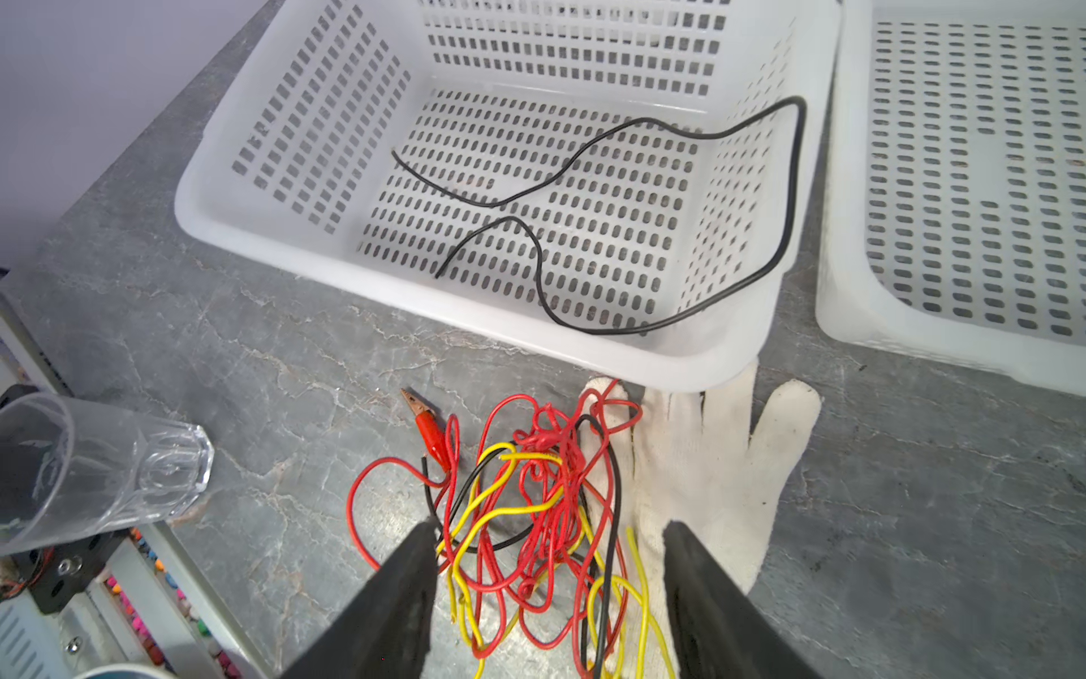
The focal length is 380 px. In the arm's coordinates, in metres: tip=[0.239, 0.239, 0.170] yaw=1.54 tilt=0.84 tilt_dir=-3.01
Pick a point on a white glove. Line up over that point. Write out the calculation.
White glove: at (705, 471)
Where the gripper would land: (588, 505)
Gap right in the picture ≈ 0.069 m
Gap up in the picture ≈ 0.018 m
Picture right, in the arm's axes = (cos(yaw), sin(yaw)) = (cos(1.54), sin(1.54)) = (0.031, 1.000)
Picture up, in the arm's axes = (-sin(yaw), cos(yaw)) = (-1.000, 0.031)
Move = gap right × picture right + gap up × picture up = 0.069 × (0.031, 1.000) + 0.018 × (-1.000, 0.031) = (-0.016, 0.070) m
New position = tip + move = (0.239, 0.239) + (-0.016, 0.070) = (0.223, 0.309) m
Distance to move = √((-0.016)² + 0.070²) = 0.072 m
Already lined up (within 0.02 m)? 0.072 ≥ 0.02, so no
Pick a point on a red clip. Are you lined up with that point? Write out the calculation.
Red clip: at (430, 432)
Where the gripper would land: (588, 505)
Gap right in the picture ≈ -0.107 m
Gap up in the picture ≈ 0.044 m
Picture right, in the arm's axes = (cos(yaw), sin(yaw)) = (cos(1.54), sin(1.54)) = (0.031, 1.000)
Picture up, in the arm's axes = (-sin(yaw), cos(yaw)) = (-1.000, 0.031)
Move = gap right × picture right + gap up × picture up = -0.107 × (0.031, 1.000) + 0.044 × (-1.000, 0.031) = (-0.047, -0.106) m
New position = tip + move = (0.239, 0.239) + (-0.047, -0.106) = (0.192, 0.133) m
Distance to move = √((-0.047)² + (-0.106)²) = 0.116 m
Lined up (within 0.02 m)? 0.116 ≥ 0.02, so no
